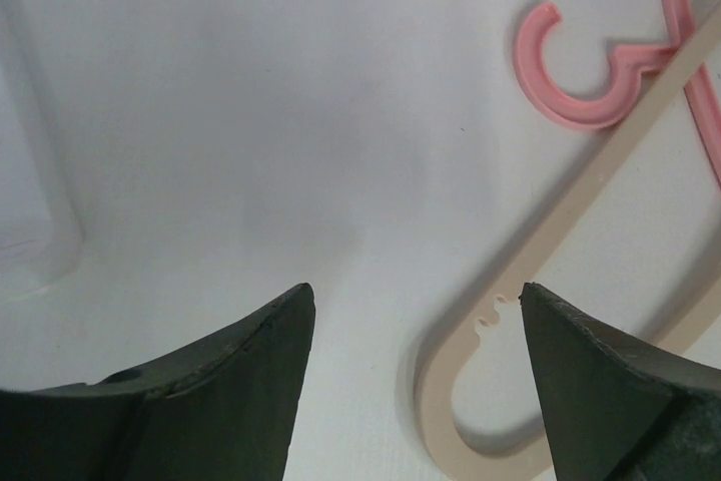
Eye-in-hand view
Counting pixel rows from the top of the image, which of the beige hook near (434, 395) or the pink hook near (637, 60) has the lower row index?
Answer:
The pink hook.
If a laser pointer held at the pink hook near (637, 60) put its dot on the beige hook near (434, 395), in which direction across the image was it shining, right or left?
Answer:
Left.
Which side of the pink hook near (637, 60) is the inner side, facing the beige hook near (434, 395), in the image, right or left?
Answer:
Left.
